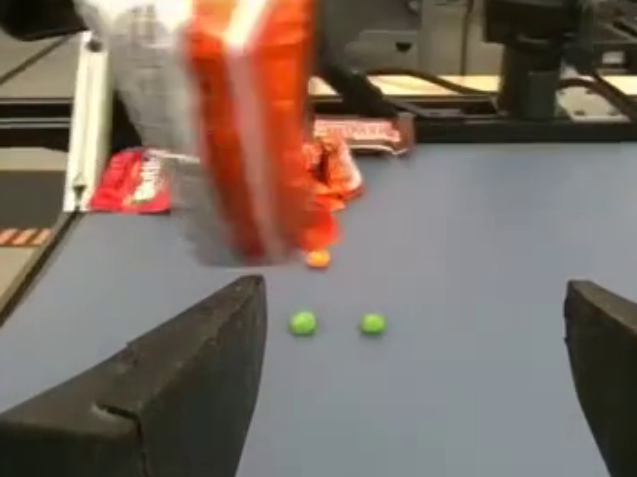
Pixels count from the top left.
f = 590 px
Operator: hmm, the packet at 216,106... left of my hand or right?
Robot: left
